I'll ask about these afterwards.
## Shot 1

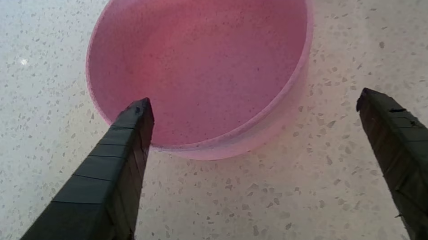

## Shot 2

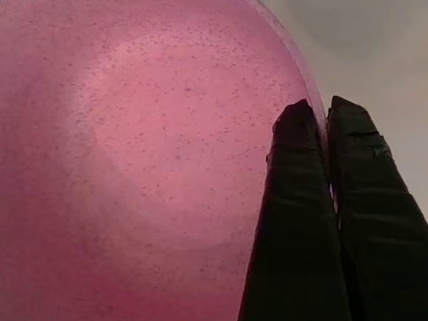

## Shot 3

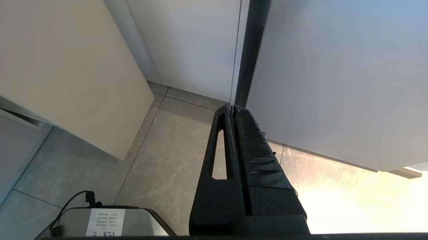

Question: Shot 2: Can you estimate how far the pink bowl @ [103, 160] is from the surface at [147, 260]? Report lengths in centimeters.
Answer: 4.2cm

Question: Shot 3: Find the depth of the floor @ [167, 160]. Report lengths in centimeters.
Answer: 90.2cm

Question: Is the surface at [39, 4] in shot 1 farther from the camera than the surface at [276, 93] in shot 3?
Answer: nope

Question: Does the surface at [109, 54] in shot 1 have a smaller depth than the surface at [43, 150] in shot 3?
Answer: yep

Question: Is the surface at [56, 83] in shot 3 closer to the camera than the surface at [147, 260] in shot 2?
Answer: nope

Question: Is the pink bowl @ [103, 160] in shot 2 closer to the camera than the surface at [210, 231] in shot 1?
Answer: nope

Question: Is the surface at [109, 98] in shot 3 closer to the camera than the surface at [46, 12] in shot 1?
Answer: nope

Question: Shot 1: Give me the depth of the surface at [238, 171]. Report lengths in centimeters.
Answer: 16.6cm

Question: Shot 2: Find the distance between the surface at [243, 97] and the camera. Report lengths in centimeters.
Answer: 16.9cm

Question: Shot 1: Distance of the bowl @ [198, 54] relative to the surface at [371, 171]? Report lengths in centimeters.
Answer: 12.5cm

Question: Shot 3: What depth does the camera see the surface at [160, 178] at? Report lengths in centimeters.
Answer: 87.8cm

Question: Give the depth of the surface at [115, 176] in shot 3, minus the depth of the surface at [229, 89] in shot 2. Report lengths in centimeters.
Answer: 71.5cm

